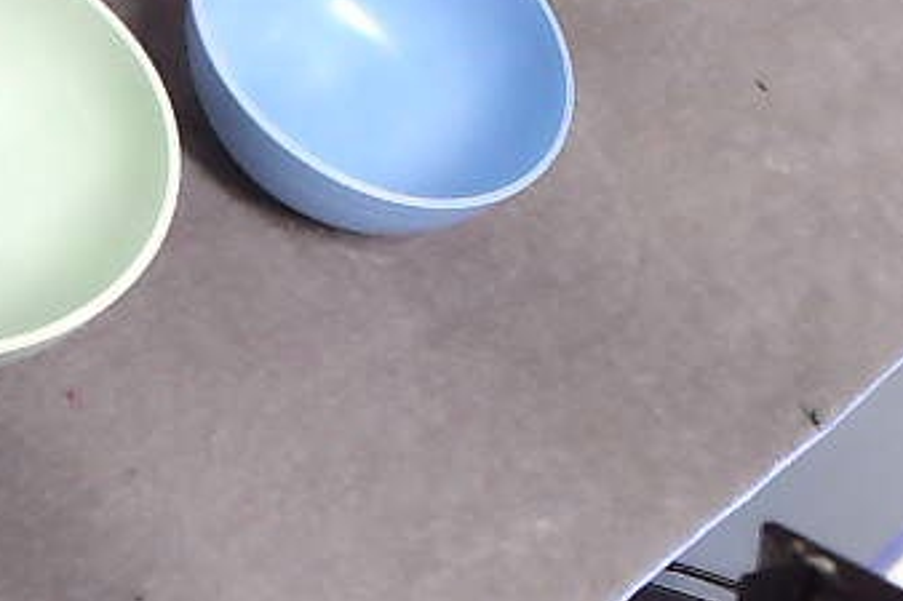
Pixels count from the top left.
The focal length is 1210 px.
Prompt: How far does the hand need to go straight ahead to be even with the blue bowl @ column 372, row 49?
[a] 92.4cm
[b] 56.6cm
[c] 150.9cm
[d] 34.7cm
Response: d

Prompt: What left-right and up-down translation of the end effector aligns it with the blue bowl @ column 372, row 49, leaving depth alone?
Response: Right: 1.1cm, up: 1.0cm

